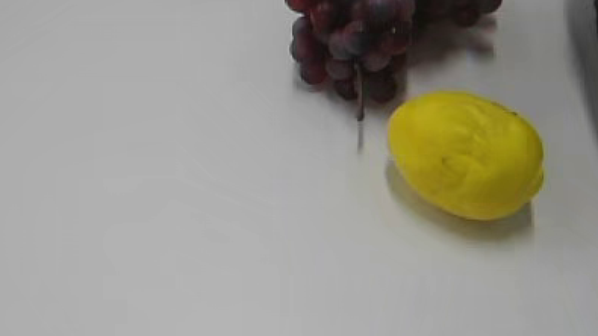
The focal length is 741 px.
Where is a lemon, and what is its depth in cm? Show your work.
Position in the image: (466, 155)
Endpoints: (387, 130), (542, 181)
Size in pixels = sqrt((542 - 387)^2 + (181 - 130)^2) = 163 px
True size ≈ 8.6 cm
Depth = focal length * true size / size in pixels = 741 * 8.6 / 163 = 39.1 cm
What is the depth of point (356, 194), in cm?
44.2
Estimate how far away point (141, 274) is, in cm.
41.4
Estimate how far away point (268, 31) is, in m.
0.520
